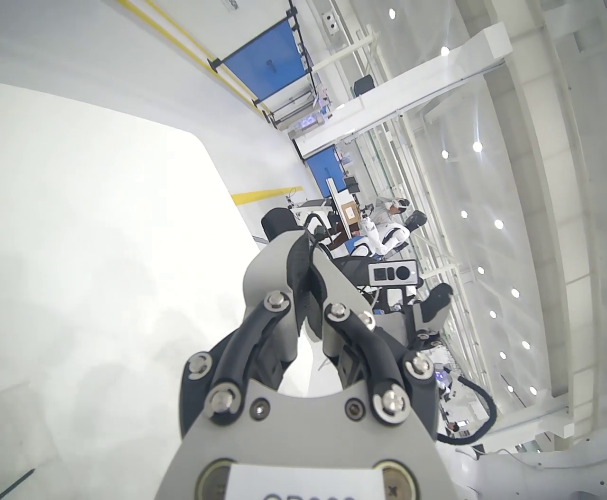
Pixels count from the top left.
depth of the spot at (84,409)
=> Close to 16 centimetres.
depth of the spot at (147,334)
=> Close to 23 centimetres.
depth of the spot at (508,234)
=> Close to 421 centimetres.
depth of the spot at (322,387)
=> Close to 228 centimetres.
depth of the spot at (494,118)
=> Close to 353 centimetres.
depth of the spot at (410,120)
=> Close to 532 centimetres.
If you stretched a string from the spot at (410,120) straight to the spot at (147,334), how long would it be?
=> Approximately 654 centimetres.
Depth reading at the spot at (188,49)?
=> It's 214 centimetres away.
